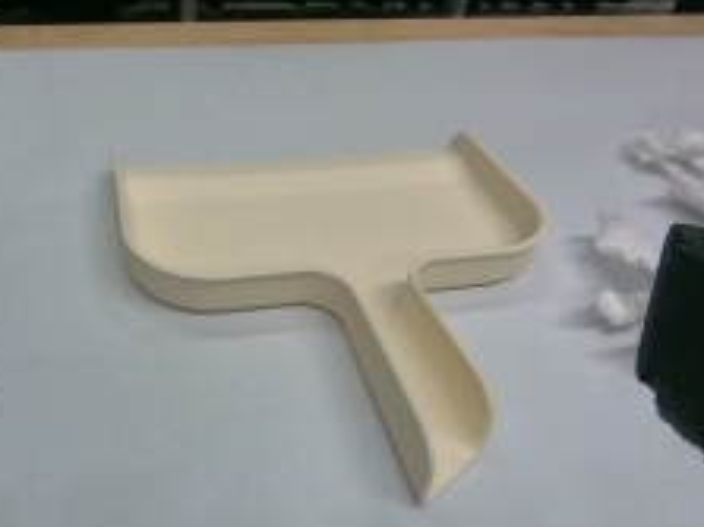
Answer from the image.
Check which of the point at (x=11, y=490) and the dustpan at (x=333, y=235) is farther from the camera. The dustpan at (x=333, y=235).
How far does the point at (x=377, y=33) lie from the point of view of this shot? 551 millimetres.
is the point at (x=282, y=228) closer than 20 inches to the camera Yep.
